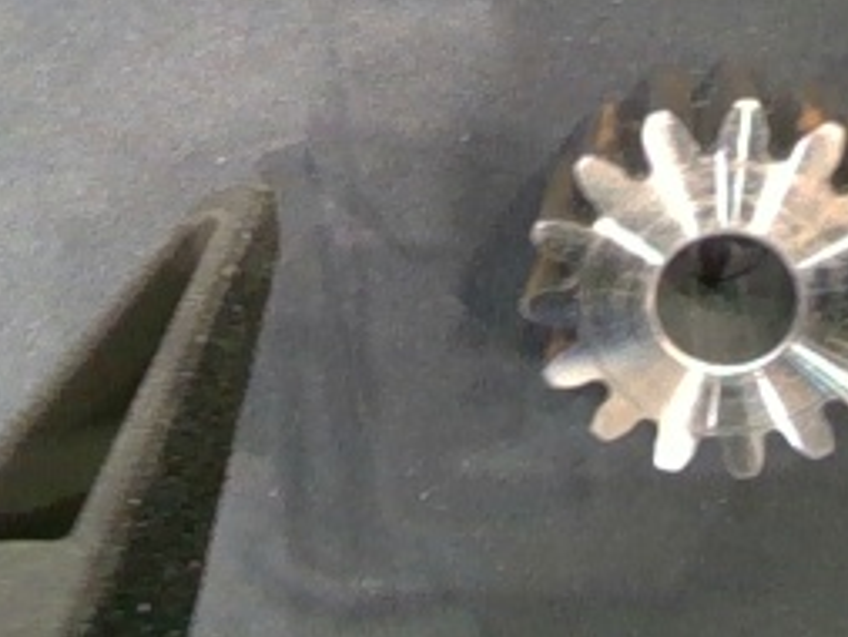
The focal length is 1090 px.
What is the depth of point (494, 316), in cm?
14.2
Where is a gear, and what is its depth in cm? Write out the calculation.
Position in the image: (729, 286)
Edges: (716, 438), (747, 94)
Size in the image = √((747 − 716)² + (438 − 94)²) = 345 px
Actual size ≈ 3.5 cm
Depth = focal length × actual size / size in the image = 1090 × 3.5 / 345 = 11.1 cm
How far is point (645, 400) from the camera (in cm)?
11.2
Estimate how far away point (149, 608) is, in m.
0.081
